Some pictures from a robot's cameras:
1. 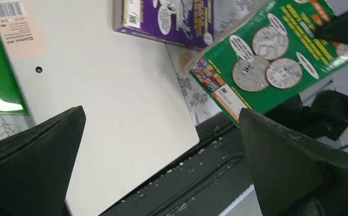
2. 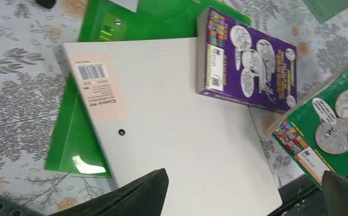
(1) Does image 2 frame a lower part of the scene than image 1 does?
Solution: no
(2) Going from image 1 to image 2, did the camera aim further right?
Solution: no
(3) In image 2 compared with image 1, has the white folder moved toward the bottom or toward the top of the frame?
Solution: toward the bottom
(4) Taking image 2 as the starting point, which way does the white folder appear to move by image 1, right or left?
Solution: left
